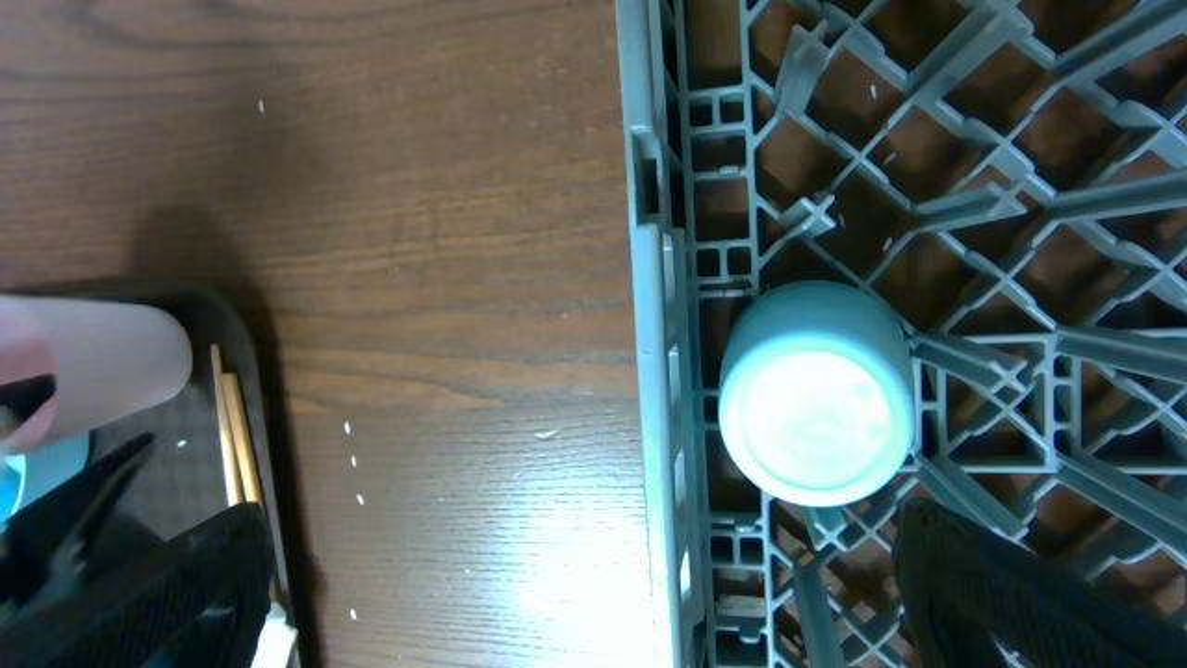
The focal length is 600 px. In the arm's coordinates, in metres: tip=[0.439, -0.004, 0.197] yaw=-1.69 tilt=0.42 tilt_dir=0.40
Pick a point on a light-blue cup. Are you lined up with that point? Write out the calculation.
Light-blue cup: at (818, 377)
Going straight down, the gripper lands at: (659, 418)
Error right in the picture ≈ 0.047 m
Error up in the picture ≈ 0.016 m
Picture right, in the arm's axes = (cos(yaw), sin(yaw)) = (cos(-1.69), sin(-1.69)) = (-0.119, -0.993)
Picture up, in the arm's axes = (-sin(yaw), cos(yaw)) = (0.993, -0.119)
Move = error right × picture right + error up × picture up = 0.047 × (-0.119, -0.993) + 0.016 × (0.993, -0.119) = (0.010, -0.049) m
Goal = tip + move = (0.439, -0.004) + (0.010, -0.049) = (0.449, -0.053) m
Length of the move = √(0.010² + (-0.049)²) = 0.050 m
Lined up (within 0.02 m)? 0.050 ≥ 0.02, so no
